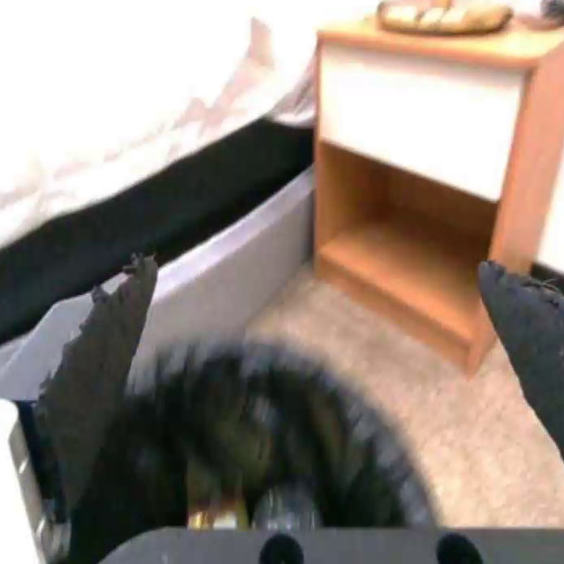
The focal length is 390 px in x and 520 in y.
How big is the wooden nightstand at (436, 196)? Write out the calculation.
True span ≈ 47.7 cm
Edges: (316, 191), (550, 201)
Span in the image = √((550 − 316)² + (201 − 191)²) = 234 px
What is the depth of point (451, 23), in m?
0.616
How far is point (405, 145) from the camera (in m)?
0.680
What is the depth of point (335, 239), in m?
0.953
